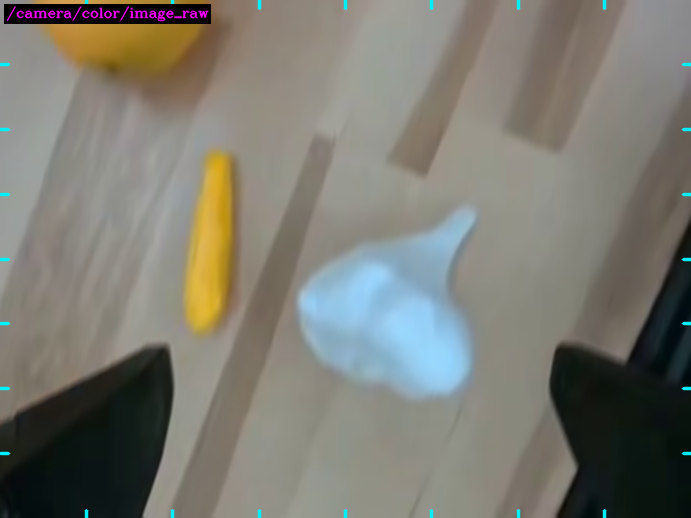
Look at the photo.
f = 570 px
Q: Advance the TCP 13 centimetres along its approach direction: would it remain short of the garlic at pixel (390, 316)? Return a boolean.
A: false
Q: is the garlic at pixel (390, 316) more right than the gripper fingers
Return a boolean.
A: true
